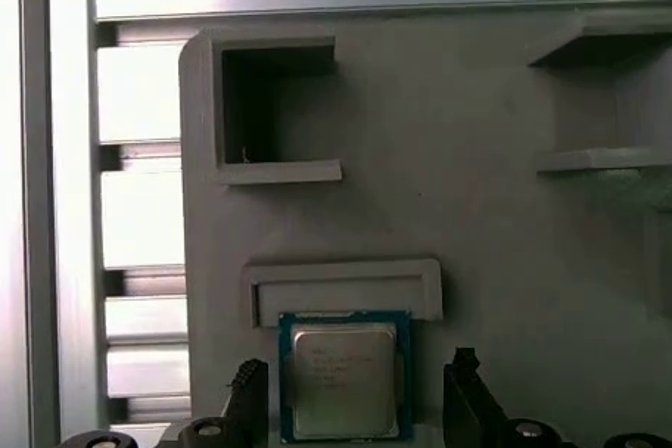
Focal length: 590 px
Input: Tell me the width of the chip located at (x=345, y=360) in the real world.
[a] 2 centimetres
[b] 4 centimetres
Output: b
